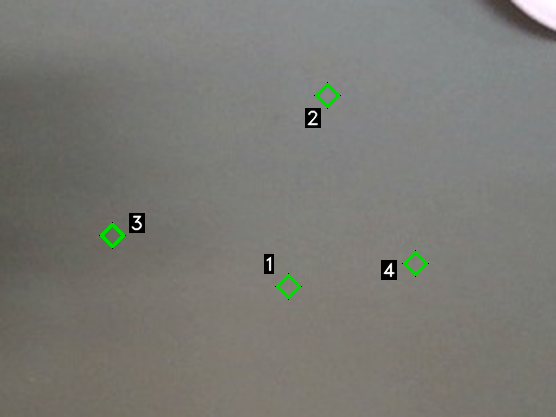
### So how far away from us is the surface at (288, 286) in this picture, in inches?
22.1 inches

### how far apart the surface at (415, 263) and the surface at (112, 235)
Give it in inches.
7.9 inches

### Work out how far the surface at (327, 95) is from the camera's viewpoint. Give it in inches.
20.8 inches

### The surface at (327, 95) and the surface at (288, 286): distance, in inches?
5.1 inches

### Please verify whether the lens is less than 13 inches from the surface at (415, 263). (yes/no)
no

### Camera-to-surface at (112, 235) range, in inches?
21.1 inches

